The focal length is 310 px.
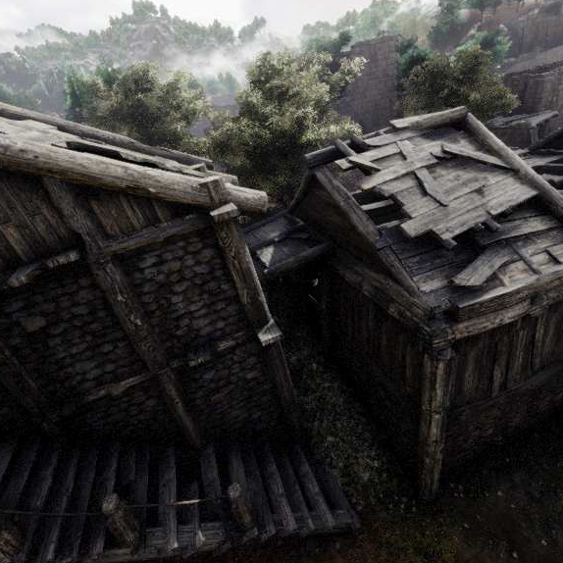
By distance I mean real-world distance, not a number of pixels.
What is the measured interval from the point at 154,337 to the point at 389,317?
550 cm

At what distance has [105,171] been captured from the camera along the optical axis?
5142mm

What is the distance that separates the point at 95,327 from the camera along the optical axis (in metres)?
6.21

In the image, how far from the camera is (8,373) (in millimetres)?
5875

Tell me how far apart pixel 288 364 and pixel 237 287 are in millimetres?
6296

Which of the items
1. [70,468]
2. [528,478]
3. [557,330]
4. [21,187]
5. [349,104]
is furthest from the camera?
[349,104]

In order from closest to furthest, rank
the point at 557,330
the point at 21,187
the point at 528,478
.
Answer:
1. the point at 21,187
2. the point at 557,330
3. the point at 528,478

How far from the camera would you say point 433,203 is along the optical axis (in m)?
7.25

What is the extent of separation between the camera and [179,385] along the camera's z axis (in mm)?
7224

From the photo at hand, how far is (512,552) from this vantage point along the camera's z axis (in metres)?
7.40

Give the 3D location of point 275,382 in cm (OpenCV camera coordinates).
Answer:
(-18, 260, 827)

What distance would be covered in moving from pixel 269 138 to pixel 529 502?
15.2m

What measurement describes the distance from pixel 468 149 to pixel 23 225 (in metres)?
10.6

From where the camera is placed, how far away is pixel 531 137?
65.6 ft

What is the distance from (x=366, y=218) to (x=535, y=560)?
27.9 feet

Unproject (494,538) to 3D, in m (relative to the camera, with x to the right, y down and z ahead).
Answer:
(4.98, 6.00, 7.64)

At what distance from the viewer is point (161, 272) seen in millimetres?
6223

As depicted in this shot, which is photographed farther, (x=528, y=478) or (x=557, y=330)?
(x=528, y=478)

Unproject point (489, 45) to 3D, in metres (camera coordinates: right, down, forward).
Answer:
(50.65, -57.50, 75.21)

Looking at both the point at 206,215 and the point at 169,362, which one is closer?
the point at 206,215

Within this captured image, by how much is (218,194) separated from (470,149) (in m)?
7.41

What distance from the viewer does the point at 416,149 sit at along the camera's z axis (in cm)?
849

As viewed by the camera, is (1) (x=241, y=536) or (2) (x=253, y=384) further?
(2) (x=253, y=384)
